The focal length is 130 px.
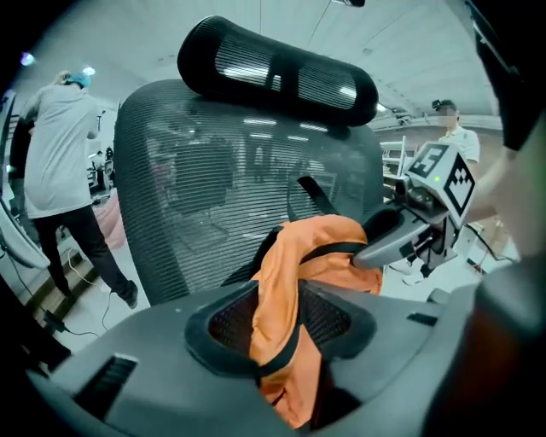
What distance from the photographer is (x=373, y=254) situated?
0.410 ft

